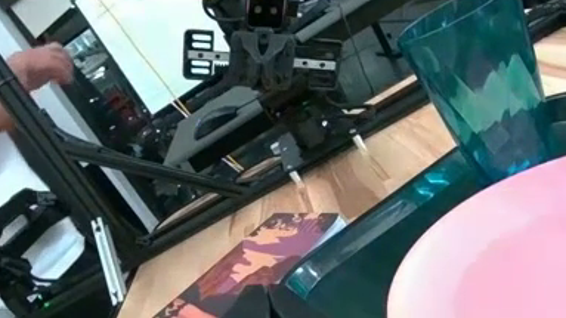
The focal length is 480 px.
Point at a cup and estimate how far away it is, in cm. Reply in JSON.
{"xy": [467, 49], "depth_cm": 34.0}
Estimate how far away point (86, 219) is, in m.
0.78
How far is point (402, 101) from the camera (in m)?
0.72
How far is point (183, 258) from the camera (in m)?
0.72
